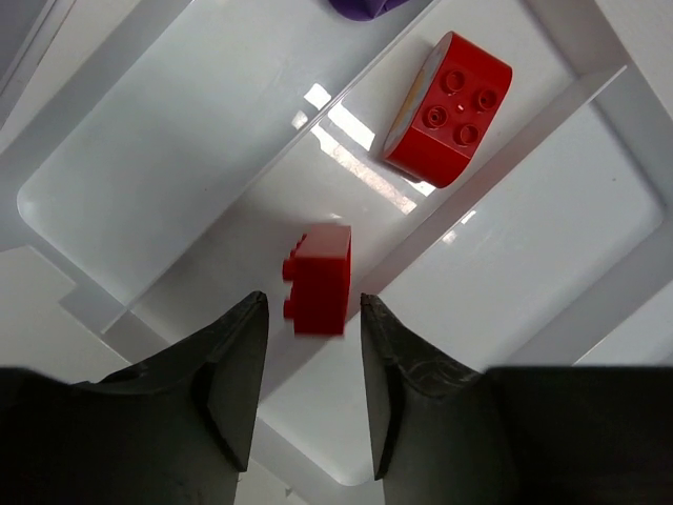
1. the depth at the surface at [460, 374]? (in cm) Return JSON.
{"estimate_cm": 7.7}
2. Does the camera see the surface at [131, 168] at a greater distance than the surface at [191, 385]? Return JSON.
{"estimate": true}
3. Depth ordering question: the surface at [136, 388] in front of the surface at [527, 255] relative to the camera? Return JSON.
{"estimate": true}
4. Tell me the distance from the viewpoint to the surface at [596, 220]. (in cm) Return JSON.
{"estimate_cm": 23.6}
